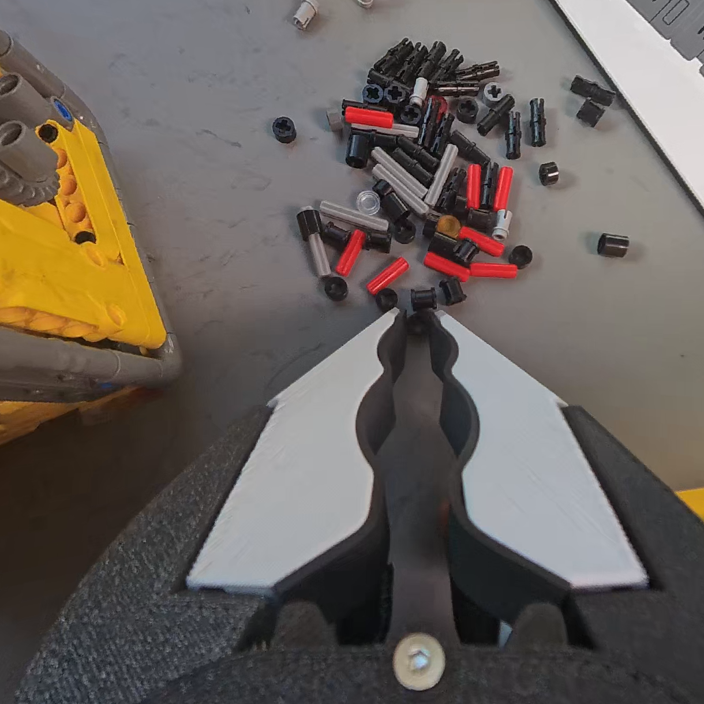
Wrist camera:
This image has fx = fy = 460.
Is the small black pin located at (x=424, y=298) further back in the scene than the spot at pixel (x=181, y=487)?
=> Yes.
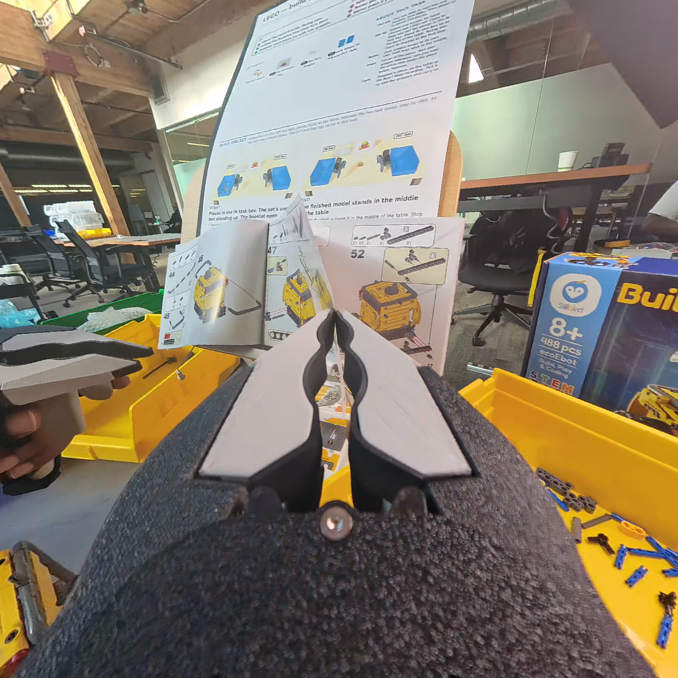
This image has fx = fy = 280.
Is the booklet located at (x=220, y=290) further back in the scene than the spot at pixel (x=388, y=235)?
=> Yes.
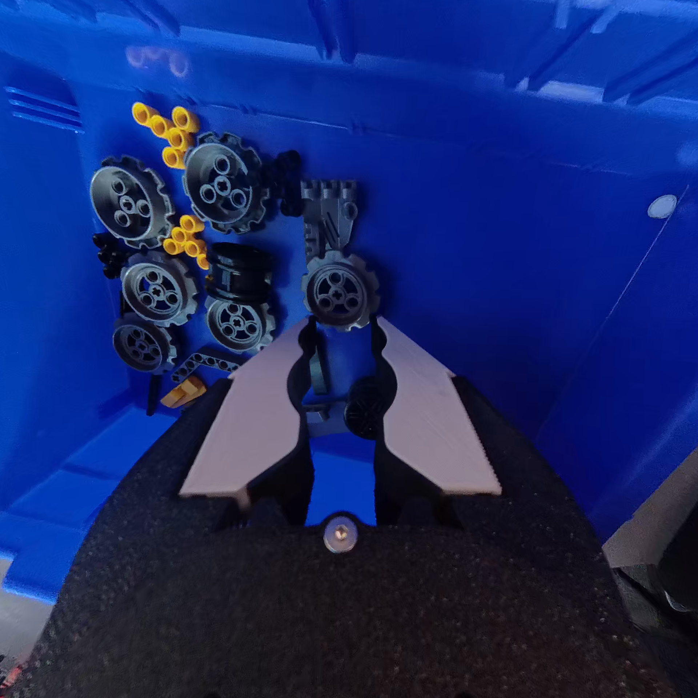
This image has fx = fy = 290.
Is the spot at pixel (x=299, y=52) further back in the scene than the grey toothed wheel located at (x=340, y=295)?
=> No.
